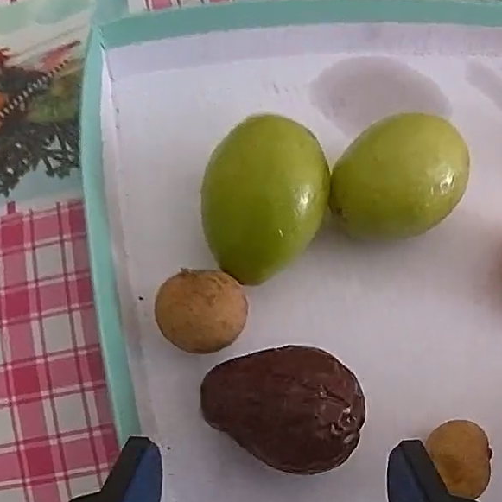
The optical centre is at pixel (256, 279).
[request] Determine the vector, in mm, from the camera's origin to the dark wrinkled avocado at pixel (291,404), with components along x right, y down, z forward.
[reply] (6, 25, 134)
